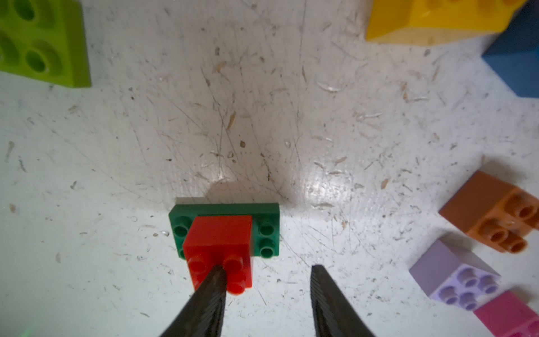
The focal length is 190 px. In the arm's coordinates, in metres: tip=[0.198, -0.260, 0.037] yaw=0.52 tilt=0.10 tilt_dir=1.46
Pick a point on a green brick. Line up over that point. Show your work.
Green brick: pixel (264, 212)
Spot straight below the gripper: (267, 249)
Offset right in the picture: about -0.001 m
Offset up in the picture: about 0.022 m
Picture right, in the arm's axes = (cos(yaw), sin(yaw)) = (cos(0.52), sin(0.52)) = (0.868, 0.497)
Picture up, in the arm's axes = (-sin(yaw), cos(yaw)) = (-0.497, 0.868)
Move = offset right * picture right + offset up * picture up = -0.001 * (0.868, 0.497) + 0.022 * (-0.497, 0.868) = (-0.012, 0.019) m
Goal = tip + move = (0.198, -0.260) + (-0.012, 0.019) = (0.186, -0.241) m
Length of the move = sqrt((-0.012)^2 + 0.019^2) = 0.022 m
Lined up already (within 0.02 m)? 0.022 >= 0.02, so no
